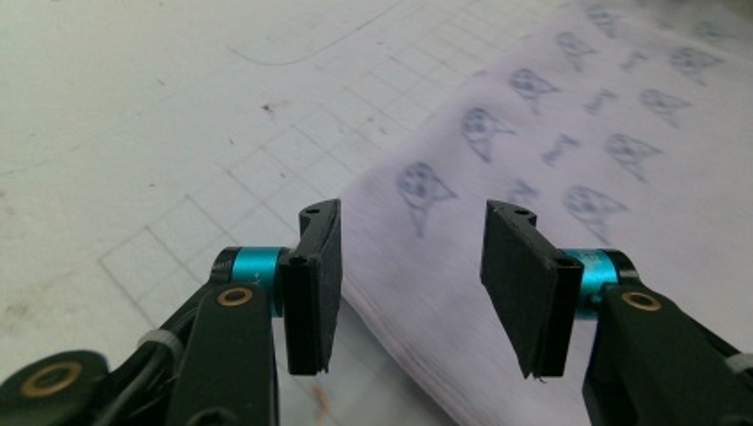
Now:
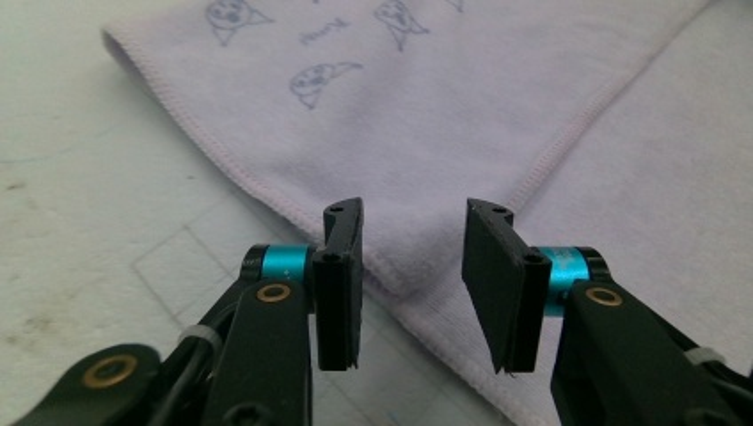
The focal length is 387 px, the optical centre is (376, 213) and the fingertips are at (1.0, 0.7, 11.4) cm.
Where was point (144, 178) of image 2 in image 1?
[111, 186]
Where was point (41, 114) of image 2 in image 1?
[19, 132]
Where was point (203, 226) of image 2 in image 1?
[162, 226]
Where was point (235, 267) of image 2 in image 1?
[192, 262]
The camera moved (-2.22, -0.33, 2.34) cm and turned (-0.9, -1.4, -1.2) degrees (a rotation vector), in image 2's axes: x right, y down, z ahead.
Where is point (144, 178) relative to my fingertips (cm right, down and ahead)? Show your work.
Same point in image 1: (111, 186)
Lens distortion: small
Corrected for the turn = (111, 186) rotated by (0.9, 1.4, 1.2) degrees = (125, 175)
Shift in x = 125 - 144 = -19 px
Pixels from centre = 125 - 376 = -251 px
Depth = (focal length * move right - pixels from centre * move ahead) / shift = (387 * (-2.22) - (-251) * 2.34) / (-19) = (-859.14 - (-587.34)) / (-19) = -271.8 / (-19) = 14.3 cm
Right of the camera = (x - centre x) * depth / focal length = (144 - 376) * 14.3 / 387 = -8.6 cm
Down from the camera = (y - centre y) * depth / focal length = (178 - 213) * 14.3 / 387 = -1.3 cm
From the fingertips = (right, down, depth) - fingertips = (-8.6, -1.3, 14.3) - (1.0, 0.7, 11.4) = (-9.6, -2.0, 2.9) cm
Would the fingertips close on that exact spot? no
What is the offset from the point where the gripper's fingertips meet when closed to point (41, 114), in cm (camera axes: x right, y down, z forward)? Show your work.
Same point in image 1: (19, 132)
Lens distortion: small
Corrected for the turn = (19, 132) rotated by (0.9, 1.4, 1.2) degrees = (37, 120)
Shift in y = 120 - 114 = 6 px, too small to triangulate
Depth: about 14.9 cm
Right of the camera: about -13.1 cm
Down from the camera: about -3.9 cm
From the fingertips = (right, down, depth) - fingertips = (-13.1, -3.9, 14.9) - (1.0, 0.7, 11.4) = (-14.1, -4.6, 3.5) cm
Would the fingertips close on that exact spot? no
